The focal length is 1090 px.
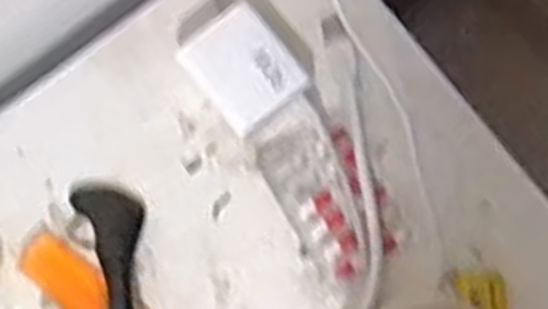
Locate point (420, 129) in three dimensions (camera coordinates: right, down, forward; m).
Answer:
(0.076, -0.013, 0.572)

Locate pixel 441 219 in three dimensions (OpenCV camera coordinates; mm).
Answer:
(86, 33, 564)

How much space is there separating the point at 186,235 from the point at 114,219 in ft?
0.124

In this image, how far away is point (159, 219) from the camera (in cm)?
56.9

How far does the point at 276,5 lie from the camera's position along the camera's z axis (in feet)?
1.941

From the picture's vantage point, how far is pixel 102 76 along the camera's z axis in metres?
0.590

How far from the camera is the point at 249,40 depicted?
0.553 meters

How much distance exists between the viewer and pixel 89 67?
59.0cm

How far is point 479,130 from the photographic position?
0.573m

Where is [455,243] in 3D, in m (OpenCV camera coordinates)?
(0.093, 0.046, 0.563)

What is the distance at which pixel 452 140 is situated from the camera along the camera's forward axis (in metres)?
0.571

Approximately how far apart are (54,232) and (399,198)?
0.180 m

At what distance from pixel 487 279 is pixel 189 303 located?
0.151m

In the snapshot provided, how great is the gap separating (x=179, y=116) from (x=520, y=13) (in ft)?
1.766

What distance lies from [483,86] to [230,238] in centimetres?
55.9

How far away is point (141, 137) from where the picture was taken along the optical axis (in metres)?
0.580

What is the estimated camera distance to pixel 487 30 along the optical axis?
1.047 meters

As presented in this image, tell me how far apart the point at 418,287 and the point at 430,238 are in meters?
0.026
